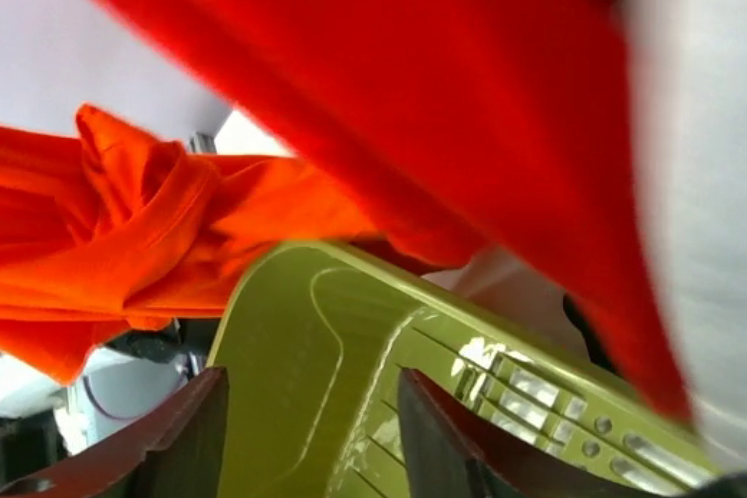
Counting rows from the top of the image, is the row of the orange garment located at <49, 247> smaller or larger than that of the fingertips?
smaller
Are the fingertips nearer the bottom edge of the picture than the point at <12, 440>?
no
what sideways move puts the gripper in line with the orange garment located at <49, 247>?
left 15.2 cm
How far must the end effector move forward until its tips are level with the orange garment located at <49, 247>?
15.2 cm
